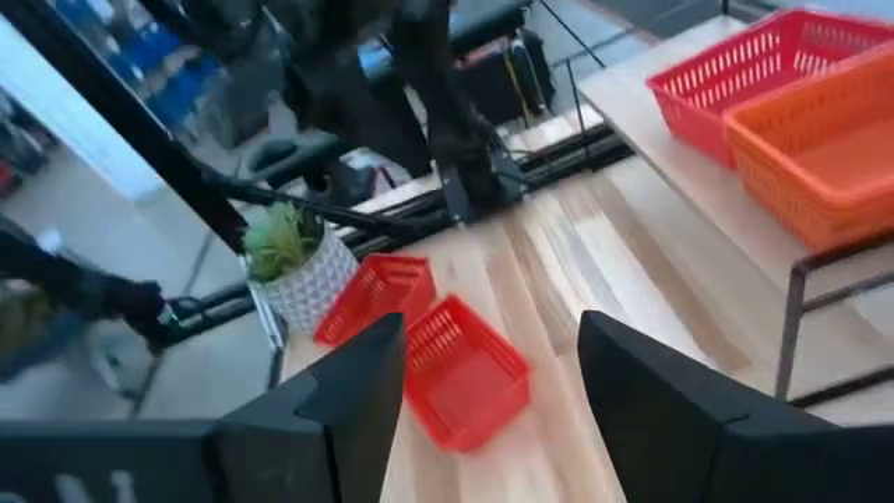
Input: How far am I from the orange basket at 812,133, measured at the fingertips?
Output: The separation between the fingertips and the orange basket at 812,133 measures 35.7 centimetres.
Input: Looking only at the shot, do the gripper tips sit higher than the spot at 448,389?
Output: Yes.
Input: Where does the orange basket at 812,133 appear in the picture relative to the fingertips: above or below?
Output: In the picture, the orange basket at 812,133 is above the fingertips.
